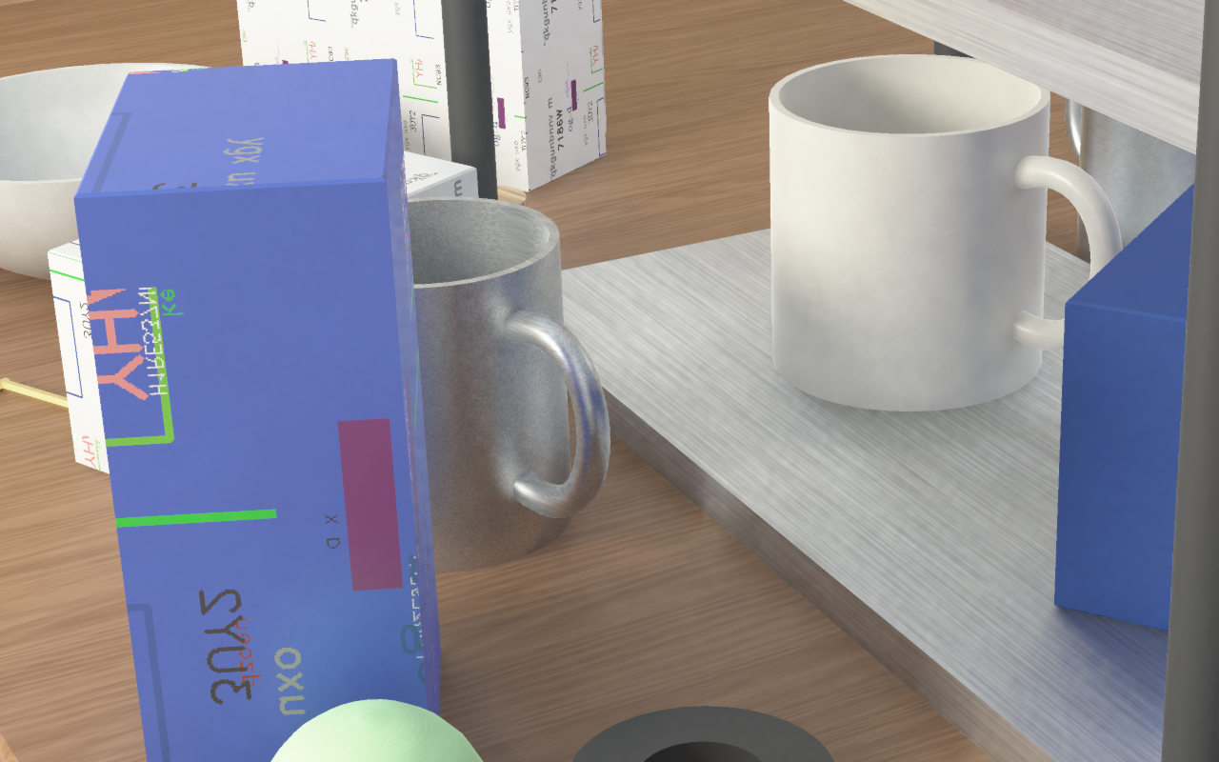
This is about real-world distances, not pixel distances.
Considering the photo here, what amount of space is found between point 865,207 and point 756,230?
23.1 centimetres

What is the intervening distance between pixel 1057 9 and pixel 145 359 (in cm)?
22.3

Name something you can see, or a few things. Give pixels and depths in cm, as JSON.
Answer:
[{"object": "box", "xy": [261, 399], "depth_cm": 57.8}]

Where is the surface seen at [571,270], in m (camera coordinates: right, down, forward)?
(-0.014, -0.042, 0.951)

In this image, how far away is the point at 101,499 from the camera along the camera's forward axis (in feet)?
2.683

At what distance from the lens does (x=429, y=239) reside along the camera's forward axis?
2.623 ft

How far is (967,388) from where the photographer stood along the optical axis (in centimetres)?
82.0

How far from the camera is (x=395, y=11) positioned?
1.087 metres

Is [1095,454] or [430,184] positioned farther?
[430,184]

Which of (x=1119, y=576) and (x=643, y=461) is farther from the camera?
(x=643, y=461)

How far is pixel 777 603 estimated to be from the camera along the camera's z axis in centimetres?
73.6

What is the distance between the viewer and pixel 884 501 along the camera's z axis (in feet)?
2.497

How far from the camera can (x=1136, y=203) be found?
0.932 metres

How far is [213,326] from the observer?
1.872 ft

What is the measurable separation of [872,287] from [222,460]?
0.287m

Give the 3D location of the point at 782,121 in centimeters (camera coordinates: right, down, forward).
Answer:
(5.6, -8.4, 81.2)

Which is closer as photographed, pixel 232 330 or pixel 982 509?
pixel 232 330

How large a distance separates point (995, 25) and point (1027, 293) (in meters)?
0.252
